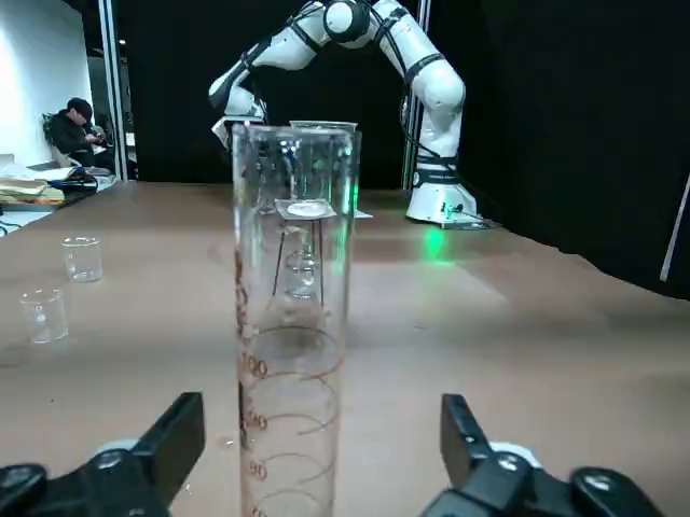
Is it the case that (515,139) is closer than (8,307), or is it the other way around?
(8,307)

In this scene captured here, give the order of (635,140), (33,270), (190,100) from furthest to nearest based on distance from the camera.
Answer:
(190,100), (635,140), (33,270)

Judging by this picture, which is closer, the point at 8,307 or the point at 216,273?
the point at 8,307

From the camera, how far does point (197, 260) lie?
2.452 feet

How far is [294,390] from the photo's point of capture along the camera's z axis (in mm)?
109

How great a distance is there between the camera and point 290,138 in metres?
0.092

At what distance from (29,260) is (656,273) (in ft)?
3.551

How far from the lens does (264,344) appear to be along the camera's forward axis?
10.5 cm

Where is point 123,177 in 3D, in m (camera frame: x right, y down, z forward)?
(-0.846, -0.331, 1.574)

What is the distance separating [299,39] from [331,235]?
1144 mm

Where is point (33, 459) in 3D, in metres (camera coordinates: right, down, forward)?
(-0.226, 0.141, 0.299)

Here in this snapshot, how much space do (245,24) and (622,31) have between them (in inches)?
47.02

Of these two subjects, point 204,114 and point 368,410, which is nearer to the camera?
point 368,410

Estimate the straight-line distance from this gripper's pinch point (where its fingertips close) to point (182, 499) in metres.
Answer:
0.188

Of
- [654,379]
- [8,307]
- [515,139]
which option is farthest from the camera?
[515,139]

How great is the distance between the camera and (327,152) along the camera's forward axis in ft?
0.312

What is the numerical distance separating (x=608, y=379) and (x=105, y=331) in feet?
1.861

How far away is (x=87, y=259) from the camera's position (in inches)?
24.31

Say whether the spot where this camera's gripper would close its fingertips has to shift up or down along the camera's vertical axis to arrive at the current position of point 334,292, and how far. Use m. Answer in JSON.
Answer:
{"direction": "up", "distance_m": 0.044}

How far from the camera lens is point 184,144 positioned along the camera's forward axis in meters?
1.592

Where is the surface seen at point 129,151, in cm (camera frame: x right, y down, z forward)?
(-81.7, -42.7, 156.4)

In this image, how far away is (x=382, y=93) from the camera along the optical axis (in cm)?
165.9

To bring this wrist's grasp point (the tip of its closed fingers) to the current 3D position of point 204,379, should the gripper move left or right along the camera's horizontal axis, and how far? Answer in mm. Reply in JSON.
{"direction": "left", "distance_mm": 130}

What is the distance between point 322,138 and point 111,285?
0.623m

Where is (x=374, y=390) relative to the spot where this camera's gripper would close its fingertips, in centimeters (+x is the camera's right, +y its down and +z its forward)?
(3.5, 7.1, 24.9)

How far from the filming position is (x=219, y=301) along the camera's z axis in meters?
0.584

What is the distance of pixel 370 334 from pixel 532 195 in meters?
0.755
